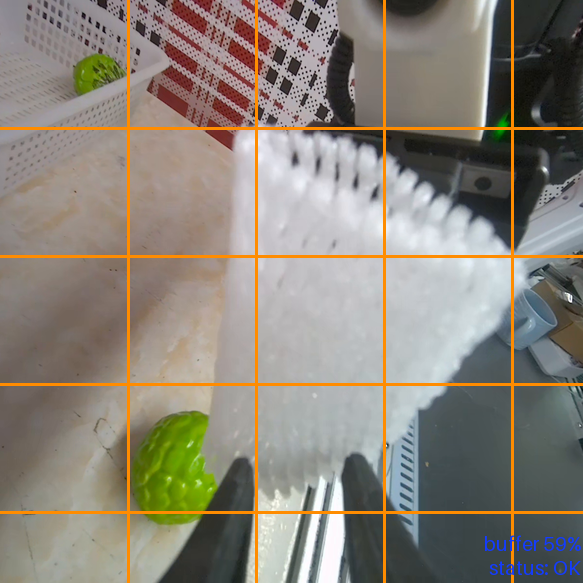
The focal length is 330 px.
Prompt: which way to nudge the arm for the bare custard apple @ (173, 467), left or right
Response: left

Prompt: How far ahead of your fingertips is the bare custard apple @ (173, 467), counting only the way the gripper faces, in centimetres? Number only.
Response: 9.1

